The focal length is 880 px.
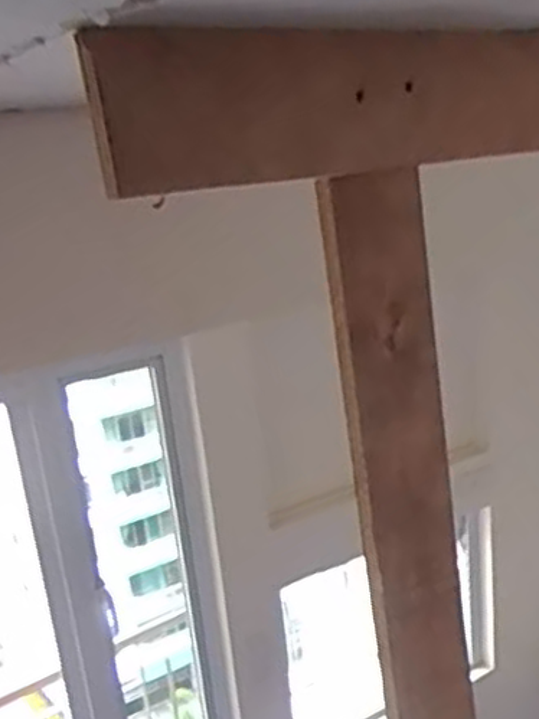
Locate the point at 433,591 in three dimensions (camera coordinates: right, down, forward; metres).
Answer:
(0.146, 0.206, 0.761)

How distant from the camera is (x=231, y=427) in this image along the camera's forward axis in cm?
197.2

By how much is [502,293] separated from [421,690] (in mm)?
1374

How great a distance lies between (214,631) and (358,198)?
64.22 inches

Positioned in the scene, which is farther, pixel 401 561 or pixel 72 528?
pixel 72 528

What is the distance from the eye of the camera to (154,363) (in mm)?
1811

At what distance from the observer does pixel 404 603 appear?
75.0 centimetres

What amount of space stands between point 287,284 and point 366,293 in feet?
3.654

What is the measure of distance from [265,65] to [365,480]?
1.095 ft

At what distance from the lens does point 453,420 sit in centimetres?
226.6

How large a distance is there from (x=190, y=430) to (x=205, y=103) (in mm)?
1325

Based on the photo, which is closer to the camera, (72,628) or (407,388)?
(407,388)

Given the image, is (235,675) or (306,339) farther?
(235,675)

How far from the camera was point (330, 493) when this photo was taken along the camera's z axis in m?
2.042

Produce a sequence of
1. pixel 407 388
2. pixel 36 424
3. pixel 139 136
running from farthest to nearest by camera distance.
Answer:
pixel 36 424 → pixel 407 388 → pixel 139 136

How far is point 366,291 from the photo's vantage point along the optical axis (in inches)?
27.96

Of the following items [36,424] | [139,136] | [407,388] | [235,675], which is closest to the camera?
[139,136]

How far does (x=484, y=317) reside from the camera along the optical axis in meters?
2.067

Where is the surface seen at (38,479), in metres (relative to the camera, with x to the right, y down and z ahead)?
(-0.471, 0.245, 1.797)

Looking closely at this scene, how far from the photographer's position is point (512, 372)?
216.5cm

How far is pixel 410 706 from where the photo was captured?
2.544 feet

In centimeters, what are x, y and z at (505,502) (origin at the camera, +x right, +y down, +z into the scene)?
(65.0, 39.2, 236.9)

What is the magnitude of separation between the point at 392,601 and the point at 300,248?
3.705ft
